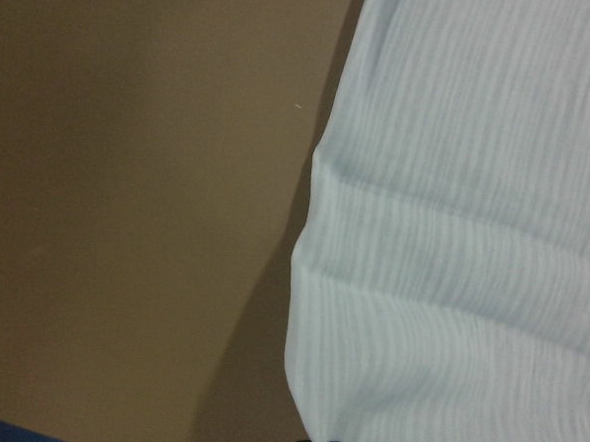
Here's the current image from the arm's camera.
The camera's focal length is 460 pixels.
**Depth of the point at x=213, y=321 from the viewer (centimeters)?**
Roughly 19.5cm.

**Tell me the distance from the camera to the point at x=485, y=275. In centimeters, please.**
Roughly 20.0cm.

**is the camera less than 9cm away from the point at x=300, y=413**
No.

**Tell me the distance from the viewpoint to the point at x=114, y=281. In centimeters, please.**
Roughly 19.3cm.

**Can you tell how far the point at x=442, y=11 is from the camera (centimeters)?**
Roughly 20.5cm.

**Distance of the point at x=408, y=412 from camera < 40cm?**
Yes.

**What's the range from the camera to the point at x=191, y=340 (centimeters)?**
Roughly 19.4cm.

